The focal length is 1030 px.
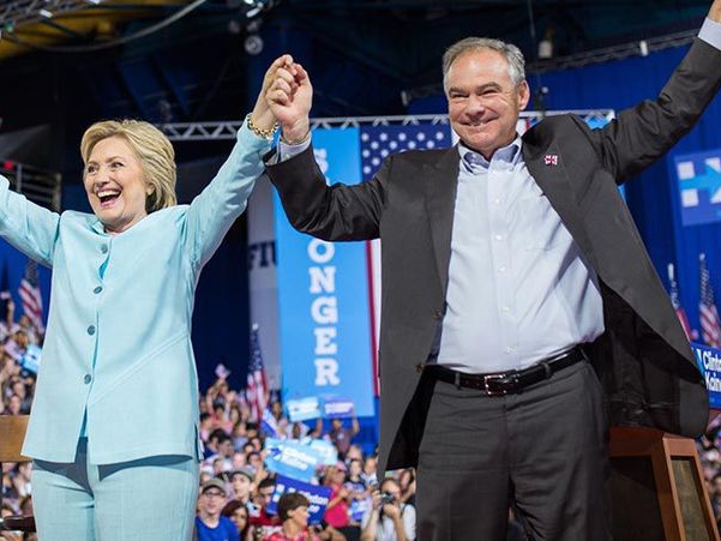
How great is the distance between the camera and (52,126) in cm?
1366

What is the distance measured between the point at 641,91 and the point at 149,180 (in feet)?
40.0

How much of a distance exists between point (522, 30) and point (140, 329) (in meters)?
14.1

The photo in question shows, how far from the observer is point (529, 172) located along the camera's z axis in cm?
199

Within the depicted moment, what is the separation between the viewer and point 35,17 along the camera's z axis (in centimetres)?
1164

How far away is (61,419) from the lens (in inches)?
75.9

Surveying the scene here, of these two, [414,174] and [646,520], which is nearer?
[414,174]

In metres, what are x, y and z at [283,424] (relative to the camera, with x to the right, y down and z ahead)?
(-0.76, 1.53, 10.23)

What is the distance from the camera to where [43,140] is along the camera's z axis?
44.9 feet

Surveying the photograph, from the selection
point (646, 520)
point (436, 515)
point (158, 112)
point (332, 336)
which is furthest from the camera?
point (158, 112)

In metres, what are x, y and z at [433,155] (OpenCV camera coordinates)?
(0.15, -0.23, 2.10)

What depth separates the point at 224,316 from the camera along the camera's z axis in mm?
15024

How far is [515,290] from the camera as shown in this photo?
1.92 metres

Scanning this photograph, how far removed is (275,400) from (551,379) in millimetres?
10494

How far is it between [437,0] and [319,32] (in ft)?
5.49

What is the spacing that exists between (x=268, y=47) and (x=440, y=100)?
257 cm

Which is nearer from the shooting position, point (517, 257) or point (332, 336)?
point (517, 257)

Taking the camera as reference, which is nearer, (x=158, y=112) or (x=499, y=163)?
(x=499, y=163)

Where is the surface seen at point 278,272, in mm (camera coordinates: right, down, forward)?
(-848, 25, 10685)

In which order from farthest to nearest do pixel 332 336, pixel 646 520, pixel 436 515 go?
pixel 332 336 > pixel 646 520 > pixel 436 515

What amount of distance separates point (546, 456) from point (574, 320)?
0.84 feet

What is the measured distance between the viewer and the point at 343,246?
1080 centimetres

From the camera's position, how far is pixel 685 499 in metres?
2.92
